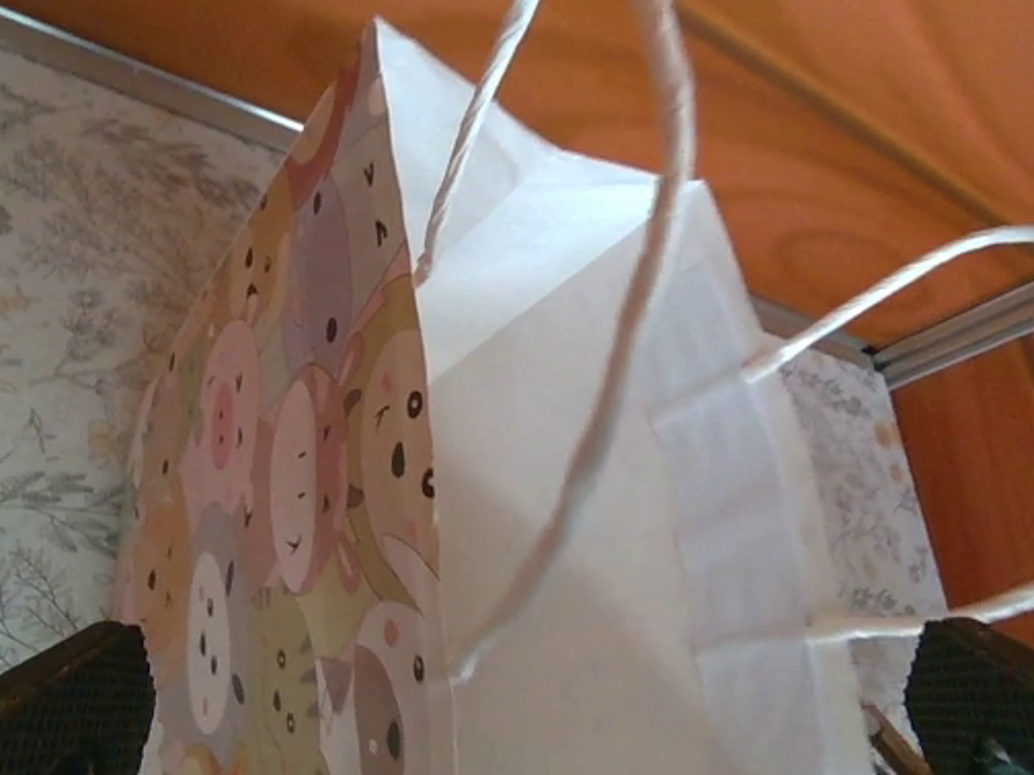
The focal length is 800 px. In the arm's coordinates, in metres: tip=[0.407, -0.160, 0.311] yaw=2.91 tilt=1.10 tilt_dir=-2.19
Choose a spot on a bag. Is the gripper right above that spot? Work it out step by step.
Bag: at (403, 396)
Spot straight below the gripper: (64, 771)
Error right in the picture ≈ 0.002 m
Error up in the picture ≈ 0.054 m
Picture right, in the arm's axes = (cos(yaw), sin(yaw)) = (cos(2.91), sin(2.91)) = (-0.973, 0.230)
Picture up, in the arm's axes = (-sin(yaw), cos(yaw)) = (-0.230, -0.973)
Move = error right * picture right + error up * picture up = 0.002 * (-0.973, 0.230) + 0.054 * (-0.230, -0.973) = (-0.014, -0.052) m
New position = tip + move = (0.407, -0.160) + (-0.014, -0.052) = (0.393, -0.212) m
Length of the move = sqrt((-0.014)^2 + (-0.052)^2) = 0.054 m
Lined up (within 0.02 m)? 0.054 >= 0.02, so no
